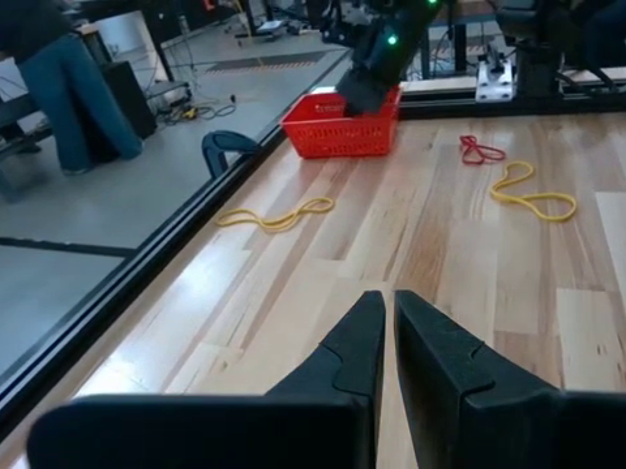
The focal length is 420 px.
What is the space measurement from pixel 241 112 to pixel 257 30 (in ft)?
10.127

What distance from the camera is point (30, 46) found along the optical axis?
9.213 feet

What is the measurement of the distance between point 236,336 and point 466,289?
18.6 cm

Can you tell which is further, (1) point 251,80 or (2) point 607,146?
(1) point 251,80

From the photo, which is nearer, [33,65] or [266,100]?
[33,65]

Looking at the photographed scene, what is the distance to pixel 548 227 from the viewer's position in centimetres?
36.5

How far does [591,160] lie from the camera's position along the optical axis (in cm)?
43.7

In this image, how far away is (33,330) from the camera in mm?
1833

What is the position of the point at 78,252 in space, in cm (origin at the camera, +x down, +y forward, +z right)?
(9.2, 229.3, -120.1)

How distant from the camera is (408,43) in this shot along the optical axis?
46.3 cm

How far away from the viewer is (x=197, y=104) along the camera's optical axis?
13.621ft

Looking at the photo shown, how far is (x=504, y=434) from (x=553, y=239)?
0.360 m

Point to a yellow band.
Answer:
(278, 222)

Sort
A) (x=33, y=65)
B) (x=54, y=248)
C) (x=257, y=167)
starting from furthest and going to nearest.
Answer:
(x=33, y=65), (x=54, y=248), (x=257, y=167)

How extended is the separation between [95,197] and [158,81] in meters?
1.992

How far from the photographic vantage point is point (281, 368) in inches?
12.08

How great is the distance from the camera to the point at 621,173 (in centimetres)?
40.5

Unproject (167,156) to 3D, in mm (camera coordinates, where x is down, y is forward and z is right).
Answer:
(-563, 3186, -1047)

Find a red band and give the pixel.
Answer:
(481, 150)
